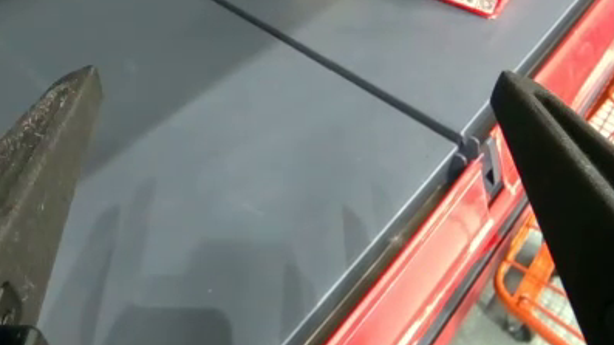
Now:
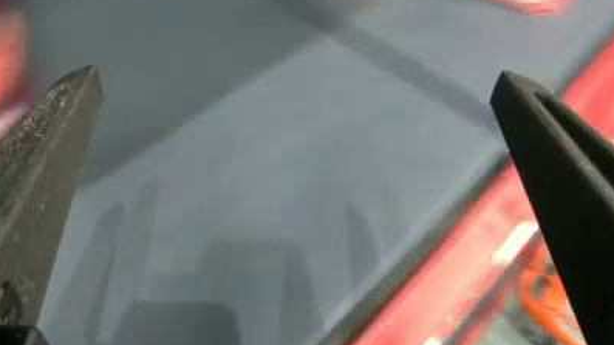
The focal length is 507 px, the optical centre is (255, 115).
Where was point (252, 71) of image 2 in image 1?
[203, 84]
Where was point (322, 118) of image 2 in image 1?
[273, 130]
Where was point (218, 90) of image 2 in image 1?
[168, 105]
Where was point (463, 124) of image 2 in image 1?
[414, 130]
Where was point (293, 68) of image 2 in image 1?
[244, 80]
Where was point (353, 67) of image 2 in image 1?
[305, 76]
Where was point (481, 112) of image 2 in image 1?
[433, 117]
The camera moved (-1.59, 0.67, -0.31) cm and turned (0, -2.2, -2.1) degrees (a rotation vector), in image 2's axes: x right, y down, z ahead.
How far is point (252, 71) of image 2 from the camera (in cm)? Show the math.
Same point in image 1: (203, 84)
Lens distortion: small
Corrected for the turn = (203, 84) rotated by (0, 2.2, 2.1) degrees = (224, 83)
Shift in x = 224 − 252 = -28 px
Pixels from centre = 224 − 255 = -31 px
Depth = (focal length × move right − pixels from centre × move ahead) / shift = (507 × (-1.59) − (-31) × (-0.31)) / (-28) = (-806.13 − 9.61) / (-28) = -815.74 / (-28) = 29.1 cm
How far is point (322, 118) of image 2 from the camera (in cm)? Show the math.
Same point in image 1: (273, 130)
Lens distortion: small
Corrected for the turn = (273, 130) rotated by (0, 2.2, 2.1) degrees = (292, 131)
Shift in x = 292 − 322 = -30 px
Pixels from centre = 292 − 255 = 37 px
Depth = (focal length × move right − pixels from centre × move ahead) / shift = (507 × (-1.59) − 37 × (-0.31)) / (-30) = (-806.13 − (-11.47)) / (-30) = -794.66 / (-30) = 26.5 cm
